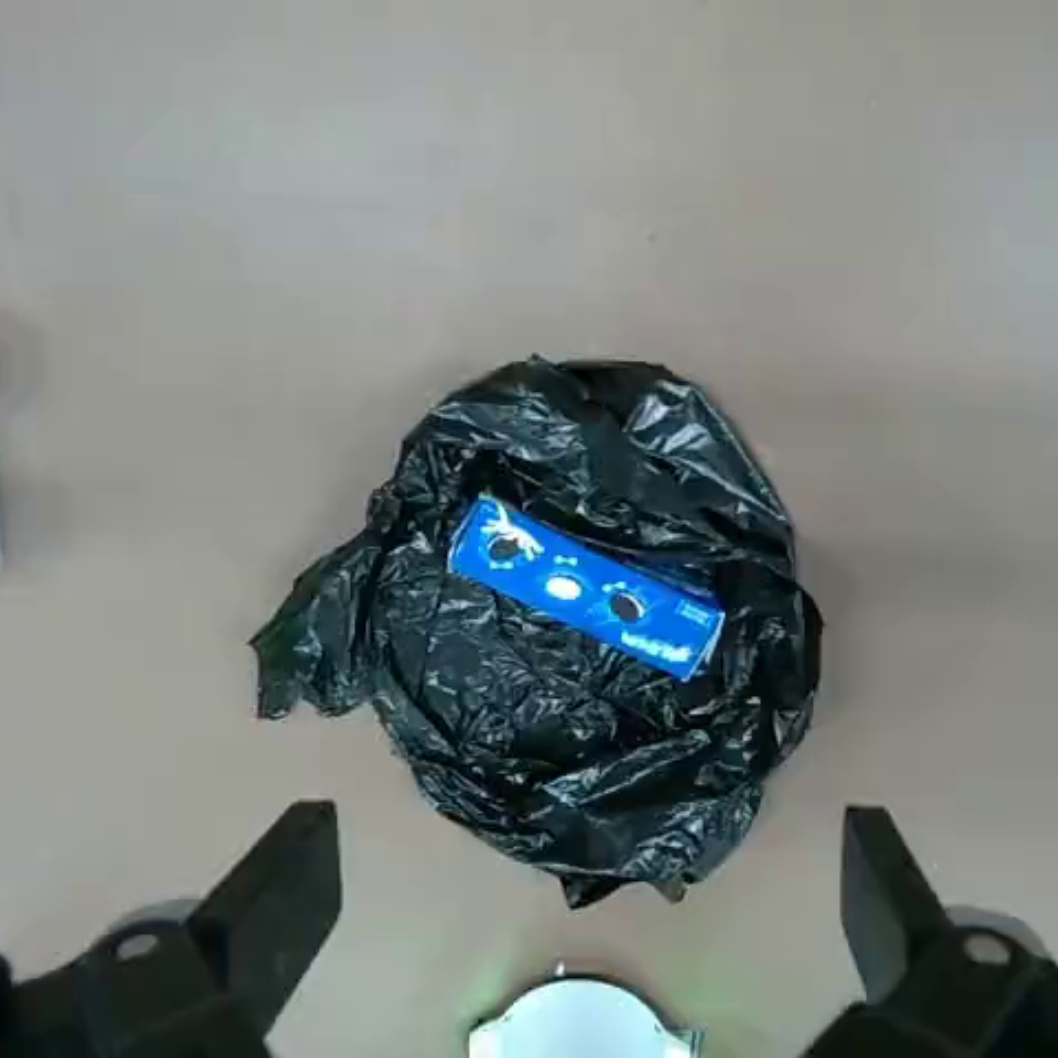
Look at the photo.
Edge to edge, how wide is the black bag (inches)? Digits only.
13.1
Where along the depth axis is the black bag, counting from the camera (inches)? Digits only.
25.1
